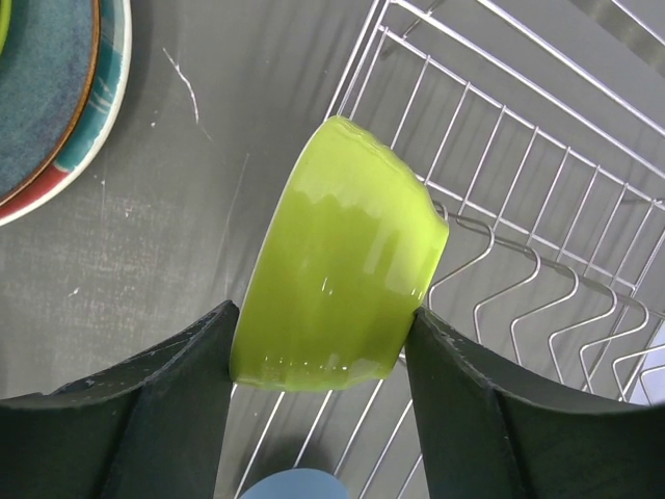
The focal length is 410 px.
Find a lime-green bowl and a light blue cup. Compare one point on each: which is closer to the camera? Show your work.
Lime-green bowl: pixel (354, 243), depth ≈ 11.8 cm
Light blue cup: pixel (294, 483), depth ≈ 25.8 cm
Compare the depths: 11.8 < 25.8
Closer: lime-green bowl
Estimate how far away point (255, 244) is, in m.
0.253
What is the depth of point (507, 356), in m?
0.323
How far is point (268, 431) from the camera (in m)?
0.285
